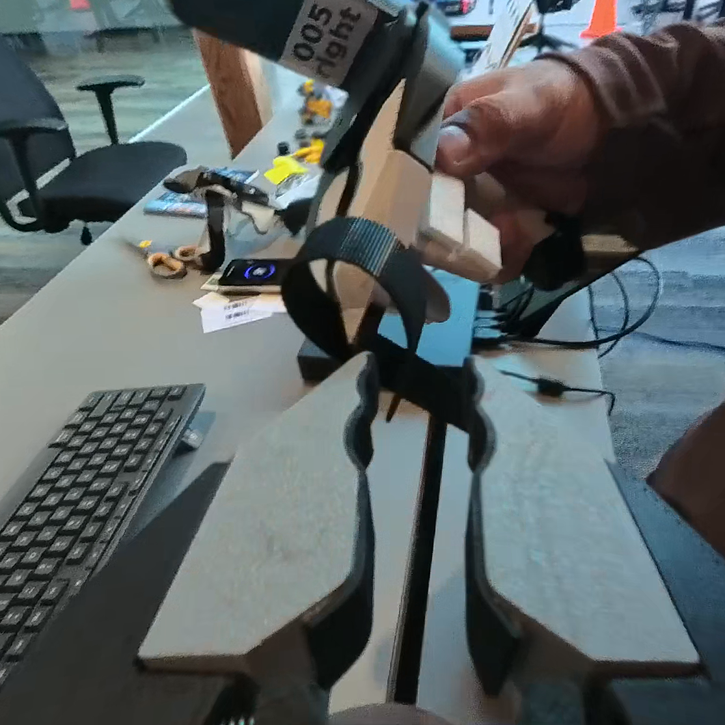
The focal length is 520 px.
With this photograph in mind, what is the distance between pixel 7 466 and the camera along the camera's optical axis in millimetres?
552

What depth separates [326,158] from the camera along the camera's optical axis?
0.24 m

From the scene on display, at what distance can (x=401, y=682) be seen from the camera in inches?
13.62

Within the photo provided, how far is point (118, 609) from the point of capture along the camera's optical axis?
0.233 feet

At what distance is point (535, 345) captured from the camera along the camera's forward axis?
58.6 cm

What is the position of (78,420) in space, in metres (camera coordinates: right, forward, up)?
(-0.277, 0.558, -0.060)

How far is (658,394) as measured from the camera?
149.4cm

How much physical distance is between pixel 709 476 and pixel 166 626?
313 mm

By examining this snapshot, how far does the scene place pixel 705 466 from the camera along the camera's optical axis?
0.940 ft

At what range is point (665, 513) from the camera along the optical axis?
0.08 metres

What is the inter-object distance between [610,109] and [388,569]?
1.114ft

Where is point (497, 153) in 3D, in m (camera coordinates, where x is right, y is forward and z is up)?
(0.056, 0.212, 0.083)

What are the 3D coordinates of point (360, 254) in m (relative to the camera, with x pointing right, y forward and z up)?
(0.001, 0.143, 0.028)

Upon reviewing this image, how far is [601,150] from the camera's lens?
0.24 meters
